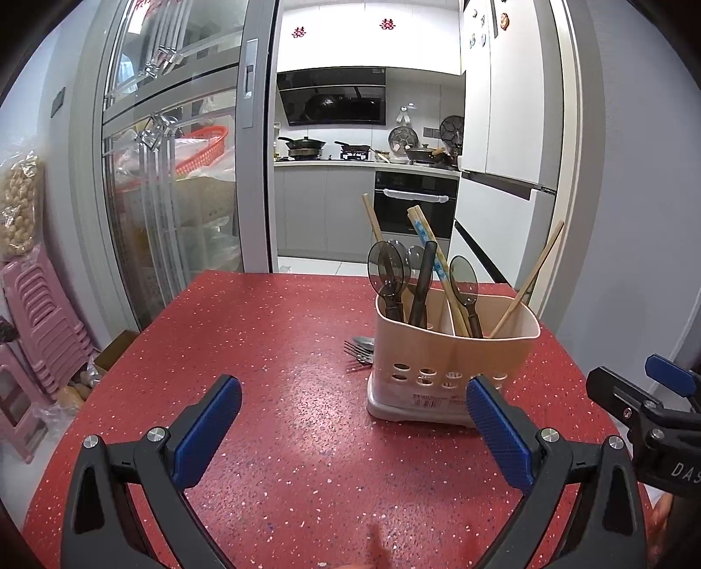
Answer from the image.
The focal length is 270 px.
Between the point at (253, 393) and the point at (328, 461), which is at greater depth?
point at (253, 393)
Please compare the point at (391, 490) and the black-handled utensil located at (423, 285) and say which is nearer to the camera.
point at (391, 490)
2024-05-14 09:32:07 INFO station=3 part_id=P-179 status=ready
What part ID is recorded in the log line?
P-179
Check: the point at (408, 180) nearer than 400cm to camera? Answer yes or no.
yes
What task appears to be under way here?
It looks like kitchen utensils are being sorted or put into a holder with grippers.
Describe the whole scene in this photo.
A red speckled tabletop fills the foreground, with a pale plastic holder of kitchen utensils on it and black gripper jaws with blue pads reaching in from the edges. Behind it, an open doorway with a glass sliding door leads to a kitchen with white and grey cabinets, a stove and a range hood. Pink plastic stools are stacked on the left.
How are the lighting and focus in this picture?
The scene is evenly lit and mostly sharp, with a wide-angle look and some glare on the tabletop.
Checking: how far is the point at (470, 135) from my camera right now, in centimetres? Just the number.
103.1
